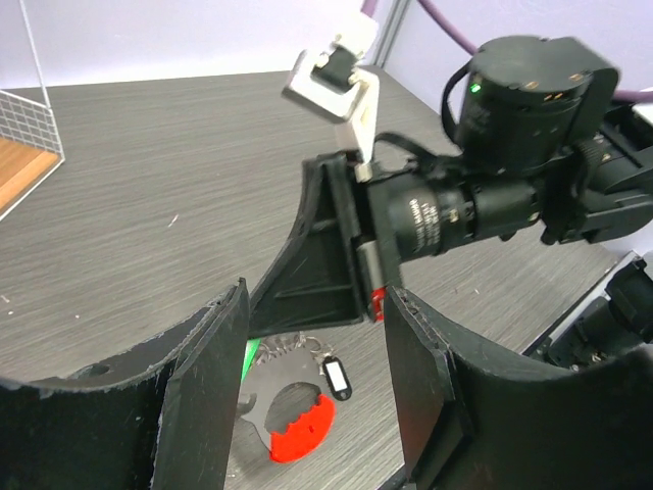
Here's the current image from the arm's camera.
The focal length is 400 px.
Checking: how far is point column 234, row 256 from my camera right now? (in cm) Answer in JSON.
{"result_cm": 48.5}

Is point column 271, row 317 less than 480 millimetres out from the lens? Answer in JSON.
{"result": true}

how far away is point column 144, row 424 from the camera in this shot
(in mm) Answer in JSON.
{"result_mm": 60}

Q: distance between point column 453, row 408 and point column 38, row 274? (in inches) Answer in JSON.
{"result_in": 17.9}

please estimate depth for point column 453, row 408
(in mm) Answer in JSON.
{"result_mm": 76}

